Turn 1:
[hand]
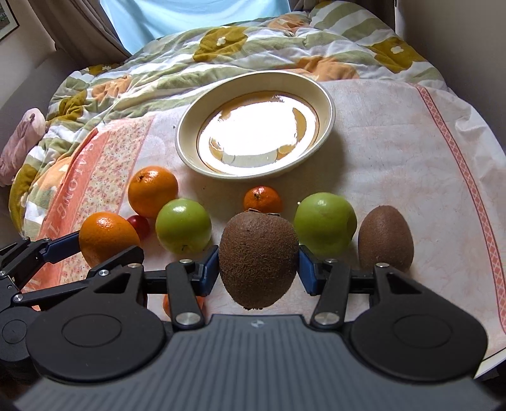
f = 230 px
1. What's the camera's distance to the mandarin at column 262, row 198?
21.5 centimetres
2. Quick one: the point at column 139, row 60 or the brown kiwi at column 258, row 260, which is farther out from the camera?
the point at column 139, row 60
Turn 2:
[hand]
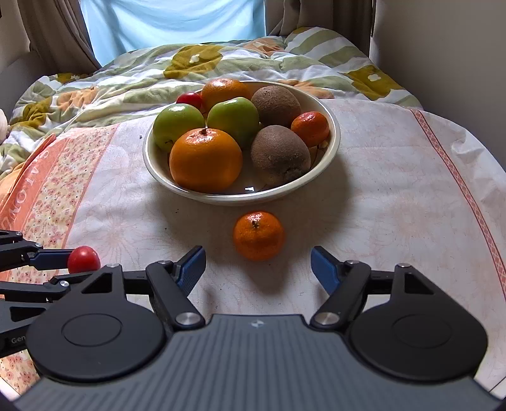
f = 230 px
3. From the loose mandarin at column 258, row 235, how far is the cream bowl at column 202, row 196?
5.1 centimetres
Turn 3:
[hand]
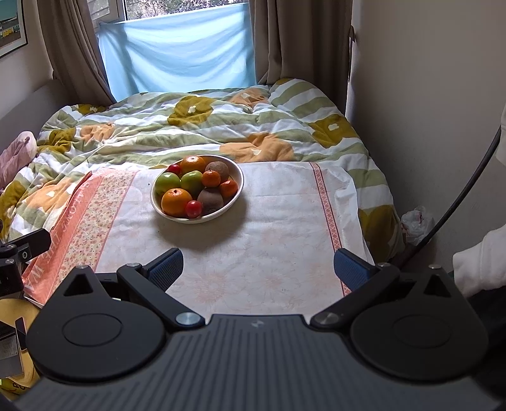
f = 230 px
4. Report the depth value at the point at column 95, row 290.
6.2 centimetres
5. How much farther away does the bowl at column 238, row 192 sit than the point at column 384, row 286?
38.4 centimetres
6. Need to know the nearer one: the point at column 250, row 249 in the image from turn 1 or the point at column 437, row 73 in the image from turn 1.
the point at column 250, row 249 in the image from turn 1
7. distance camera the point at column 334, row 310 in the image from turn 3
6.1 centimetres
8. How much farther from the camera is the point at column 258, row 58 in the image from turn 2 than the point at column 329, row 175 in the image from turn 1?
49.9 centimetres
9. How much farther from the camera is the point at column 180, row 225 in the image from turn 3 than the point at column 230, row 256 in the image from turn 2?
26.9 centimetres
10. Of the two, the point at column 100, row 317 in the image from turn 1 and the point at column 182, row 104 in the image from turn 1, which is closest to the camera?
the point at column 100, row 317 in the image from turn 1
